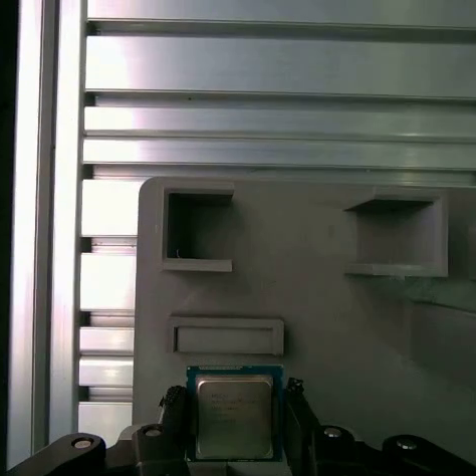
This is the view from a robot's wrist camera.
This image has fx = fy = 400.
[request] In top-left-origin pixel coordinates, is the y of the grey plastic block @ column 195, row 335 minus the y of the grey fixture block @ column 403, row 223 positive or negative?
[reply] positive
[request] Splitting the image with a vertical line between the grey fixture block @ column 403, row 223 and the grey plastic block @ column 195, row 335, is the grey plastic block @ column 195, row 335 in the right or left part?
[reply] left
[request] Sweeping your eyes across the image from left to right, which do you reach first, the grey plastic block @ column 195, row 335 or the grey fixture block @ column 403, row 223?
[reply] the grey plastic block
